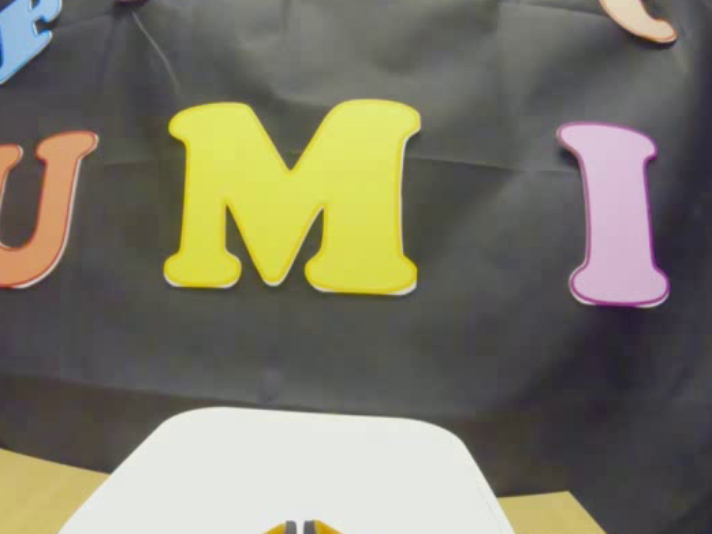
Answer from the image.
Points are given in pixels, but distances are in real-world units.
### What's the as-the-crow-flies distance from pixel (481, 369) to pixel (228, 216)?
42.4 centimetres

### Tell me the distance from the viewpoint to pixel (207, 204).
58.7 centimetres

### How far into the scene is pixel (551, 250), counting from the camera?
56.3 centimetres

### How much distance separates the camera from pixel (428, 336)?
58.2 centimetres

